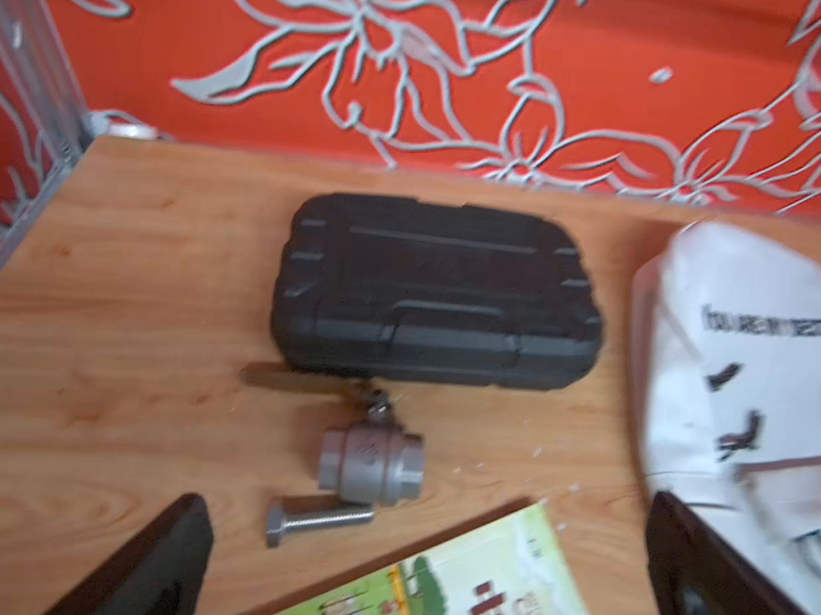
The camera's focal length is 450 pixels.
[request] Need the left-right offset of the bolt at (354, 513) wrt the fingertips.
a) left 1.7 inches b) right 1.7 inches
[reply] a
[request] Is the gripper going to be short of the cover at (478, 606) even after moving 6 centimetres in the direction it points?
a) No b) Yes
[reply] b
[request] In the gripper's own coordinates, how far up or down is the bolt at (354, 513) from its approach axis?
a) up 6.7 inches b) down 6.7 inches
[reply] b
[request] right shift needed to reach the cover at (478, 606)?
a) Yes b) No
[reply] a
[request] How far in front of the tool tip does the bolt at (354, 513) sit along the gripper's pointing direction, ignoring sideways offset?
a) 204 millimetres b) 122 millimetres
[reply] b
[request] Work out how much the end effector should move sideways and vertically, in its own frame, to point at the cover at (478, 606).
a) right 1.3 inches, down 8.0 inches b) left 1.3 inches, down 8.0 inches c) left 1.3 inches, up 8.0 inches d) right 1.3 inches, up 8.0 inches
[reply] a
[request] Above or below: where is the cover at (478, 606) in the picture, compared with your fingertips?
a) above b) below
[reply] b
